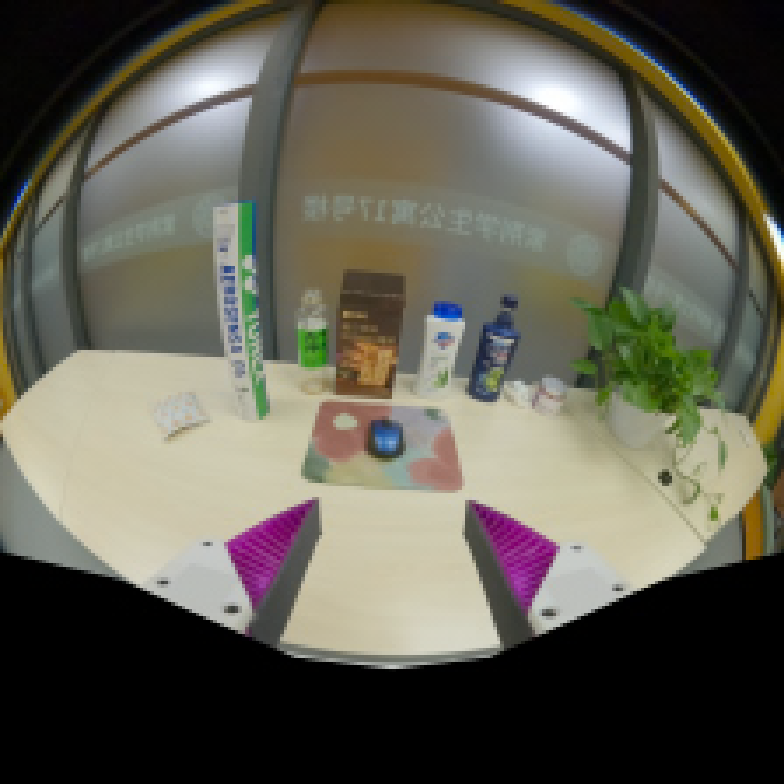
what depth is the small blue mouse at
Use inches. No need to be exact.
The depth is 19 in.
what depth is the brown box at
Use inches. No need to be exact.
The depth is 21 in.
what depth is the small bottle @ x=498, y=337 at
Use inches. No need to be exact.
The depth is 23 in.
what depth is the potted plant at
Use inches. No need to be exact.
The depth is 19 in.
